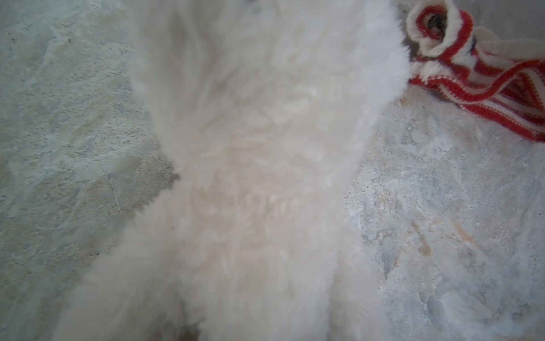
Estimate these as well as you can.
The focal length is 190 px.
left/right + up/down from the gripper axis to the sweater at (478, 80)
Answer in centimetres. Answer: You'd move 18.2 centimetres right and 8.7 centimetres up.
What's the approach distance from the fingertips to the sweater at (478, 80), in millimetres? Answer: About 114 millimetres, forward only.
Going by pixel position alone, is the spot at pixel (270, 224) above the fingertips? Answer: Yes.
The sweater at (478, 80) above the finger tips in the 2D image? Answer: Yes.
